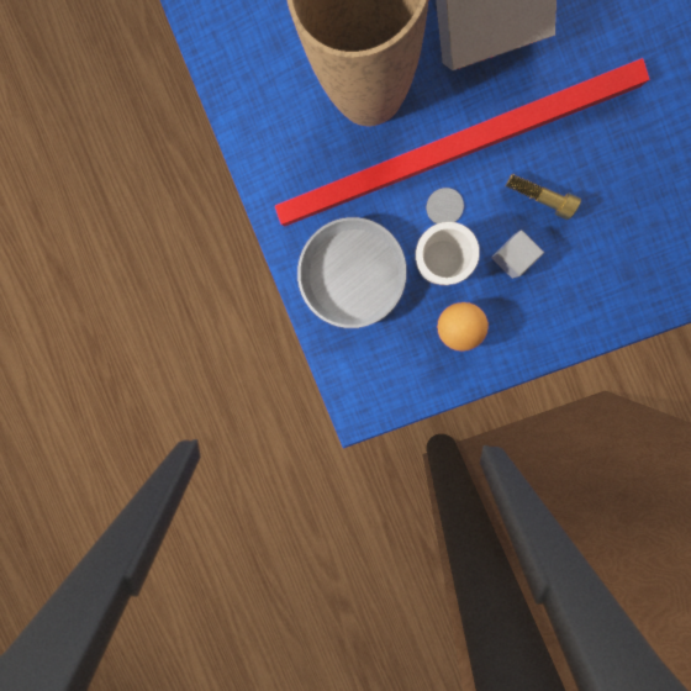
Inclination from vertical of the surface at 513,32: 50 degrees
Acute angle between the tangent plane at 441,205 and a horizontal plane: 0 degrees
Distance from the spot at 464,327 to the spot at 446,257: 56 mm
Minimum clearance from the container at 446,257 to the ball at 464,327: 14 mm
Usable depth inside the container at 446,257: 32 mm
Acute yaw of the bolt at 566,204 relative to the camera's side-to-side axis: 26 degrees
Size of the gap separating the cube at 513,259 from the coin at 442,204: 36 mm
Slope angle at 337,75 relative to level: 89 degrees
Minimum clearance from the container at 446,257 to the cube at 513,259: 16 mm
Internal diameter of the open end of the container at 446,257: 31 mm
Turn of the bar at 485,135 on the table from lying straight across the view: 19 degrees
